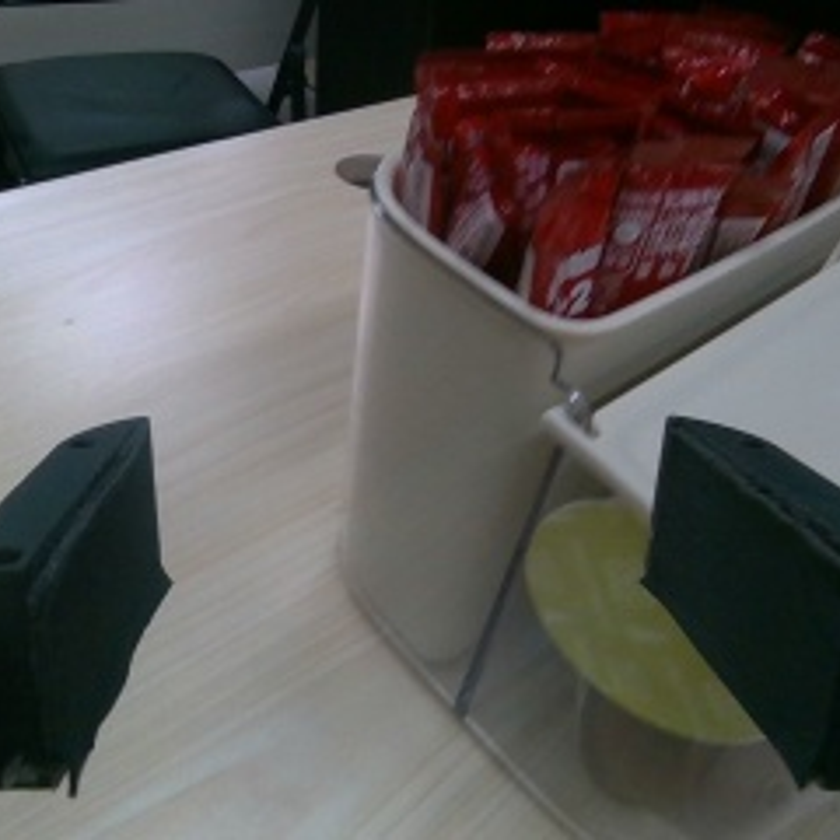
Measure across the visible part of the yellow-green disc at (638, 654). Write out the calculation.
Actual size ≈ 5.3 cm
Edges: (557, 507), (684, 737)
Apparent size = √((684 - 557)² + (737 - 507)²) = 263 px
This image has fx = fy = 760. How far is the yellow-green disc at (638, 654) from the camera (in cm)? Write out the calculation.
Distance = focal length × actual size / apparent size = 760 × 5.3 / 263 = 15.3 cm
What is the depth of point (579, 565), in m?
0.152
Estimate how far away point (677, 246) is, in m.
0.151
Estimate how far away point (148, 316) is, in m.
0.347
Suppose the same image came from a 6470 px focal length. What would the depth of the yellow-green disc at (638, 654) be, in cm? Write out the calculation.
Distance = focal length × actual size / apparent size = 6470 × 5.3 / 263 = 130.4 cm
